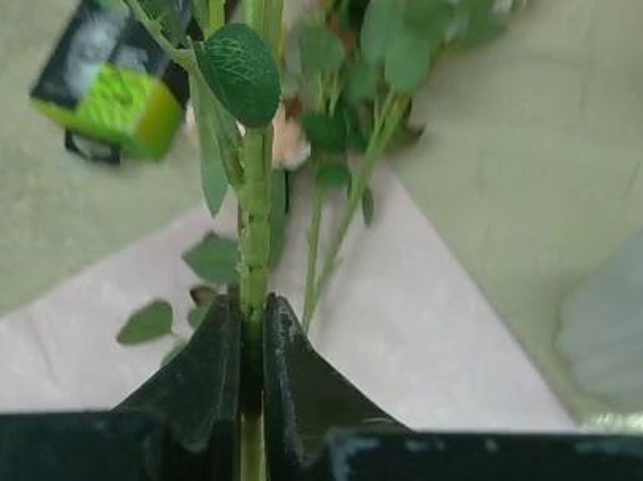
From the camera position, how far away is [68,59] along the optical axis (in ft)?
1.447

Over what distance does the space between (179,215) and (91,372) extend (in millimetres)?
127

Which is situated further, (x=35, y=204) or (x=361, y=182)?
(x=35, y=204)

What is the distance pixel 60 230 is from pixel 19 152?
0.277ft

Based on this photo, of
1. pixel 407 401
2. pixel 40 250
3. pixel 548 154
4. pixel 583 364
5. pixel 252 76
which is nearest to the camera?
pixel 252 76

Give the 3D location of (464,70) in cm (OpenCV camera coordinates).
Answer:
(10.0, -12.0, 44.7)

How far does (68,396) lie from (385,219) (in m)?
0.250

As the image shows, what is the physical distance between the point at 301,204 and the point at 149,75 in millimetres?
140

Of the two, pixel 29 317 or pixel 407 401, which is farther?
pixel 29 317

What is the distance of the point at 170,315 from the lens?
0.369 m

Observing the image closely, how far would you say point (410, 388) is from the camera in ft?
1.282

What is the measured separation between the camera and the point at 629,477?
0.034 meters

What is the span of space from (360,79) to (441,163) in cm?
7.8

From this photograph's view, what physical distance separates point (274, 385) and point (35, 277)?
0.419 metres

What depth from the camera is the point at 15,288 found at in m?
0.452

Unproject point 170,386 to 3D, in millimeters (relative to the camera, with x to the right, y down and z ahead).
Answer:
(-22, 21, 88)

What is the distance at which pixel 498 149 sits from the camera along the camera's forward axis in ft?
1.401

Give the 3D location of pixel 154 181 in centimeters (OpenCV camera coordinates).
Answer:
(-12.6, -4.5, 46.0)

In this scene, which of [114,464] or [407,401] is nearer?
[114,464]

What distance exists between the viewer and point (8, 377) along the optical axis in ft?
1.409

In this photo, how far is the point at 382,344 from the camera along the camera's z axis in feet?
1.315

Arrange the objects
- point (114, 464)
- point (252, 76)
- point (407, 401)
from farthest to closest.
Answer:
point (407, 401)
point (252, 76)
point (114, 464)

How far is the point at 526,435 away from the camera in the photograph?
0.115 ft
